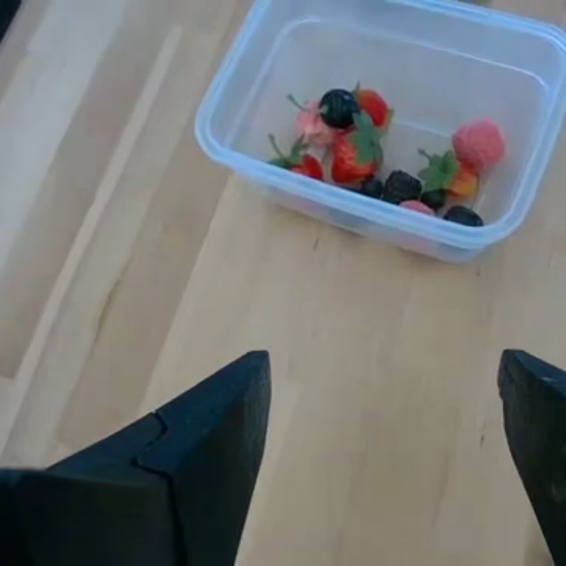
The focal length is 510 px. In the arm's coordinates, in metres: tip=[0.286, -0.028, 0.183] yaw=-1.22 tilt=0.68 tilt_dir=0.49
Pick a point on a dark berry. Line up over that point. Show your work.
Dark berry: pixel (338, 104)
Spot straight below the gripper: (384, 427)
Gap right in the picture ~ -0.020 m
Gap up in the picture ~ 0.190 m
Picture right, in the arm's axes = (cos(yaw), sin(yaw)) = (cos(-1.22), sin(-1.22)) = (0.344, -0.939)
Picture up, in the arm's axes = (-sin(yaw), cos(yaw)) = (0.939, 0.344)
Move = gap right * picture right + gap up * picture up = -0.020 * (0.344, -0.939) + 0.190 * (0.939, 0.344) = (0.172, 0.084) m
Goal = tip + move = (0.286, -0.028) + (0.172, 0.084) = (0.458, 0.056) m
Length of the move = sqrt(0.172**2 + 0.084**2) = 0.191 m
Lined up to begin with (within 0.02 m)? 0.191 >= 0.02, so no
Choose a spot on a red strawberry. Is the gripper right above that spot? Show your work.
Red strawberry: pixel (359, 147)
Spot straight below the gripper: (384, 427)
Gap right in the picture ~ -0.008 m
Gap up in the picture ~ 0.168 m
Picture right, in the arm's axes = (cos(yaw), sin(yaw)) = (cos(-1.22), sin(-1.22)) = (0.344, -0.939)
Picture up, in the arm's axes = (-sin(yaw), cos(yaw)) = (0.939, 0.344)
Move = gap right * picture right + gap up * picture up = -0.008 * (0.344, -0.939) + 0.168 * (0.939, 0.344) = (0.155, 0.065) m
Goal = tip + move = (0.286, -0.028) + (0.155, 0.065) = (0.441, 0.037) m
Length of the move = sqrt(0.155**2 + 0.065**2) = 0.168 m
Lined up (within 0.02 m)? 0.168 >= 0.02, so no
